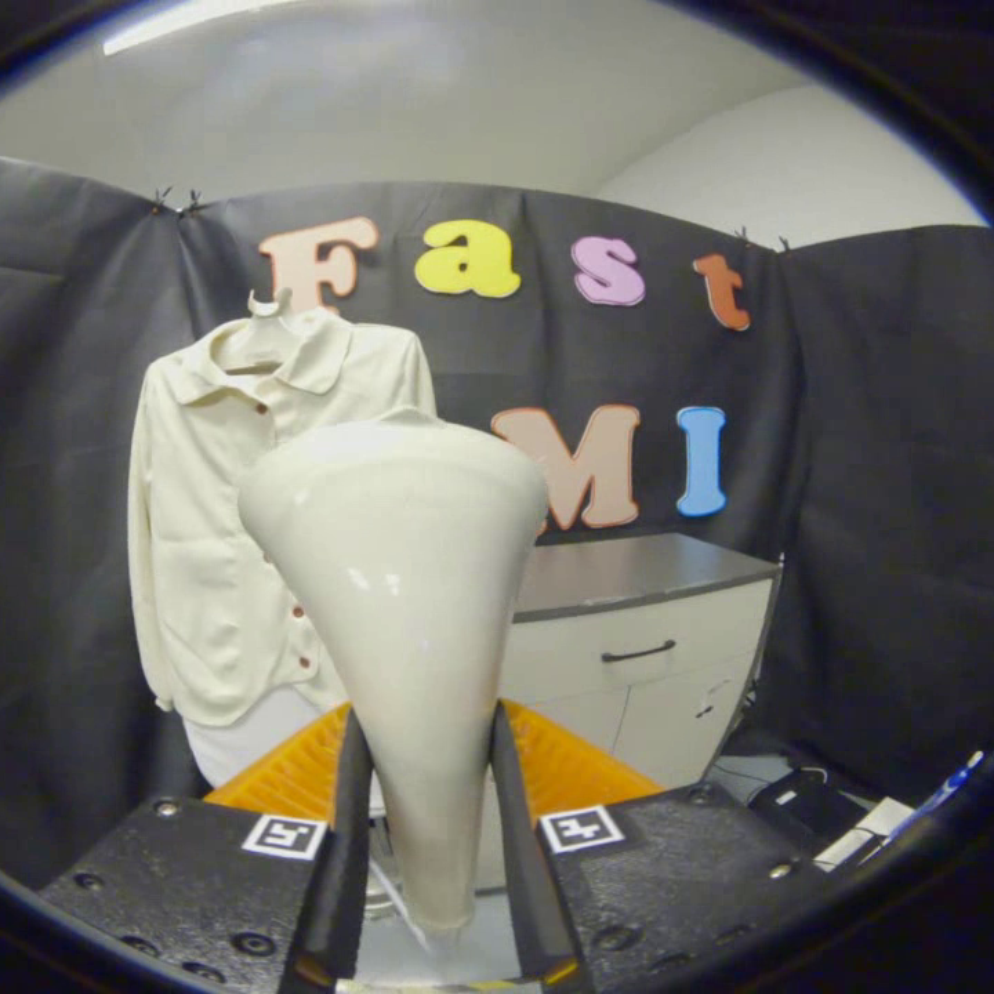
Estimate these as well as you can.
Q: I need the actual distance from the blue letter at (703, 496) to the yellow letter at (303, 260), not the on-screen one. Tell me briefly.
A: Around 1.138 m.
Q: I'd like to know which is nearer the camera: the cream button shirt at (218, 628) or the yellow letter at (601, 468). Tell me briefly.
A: The cream button shirt.
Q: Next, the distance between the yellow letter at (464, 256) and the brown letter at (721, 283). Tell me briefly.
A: Best guess: 0.722 m.
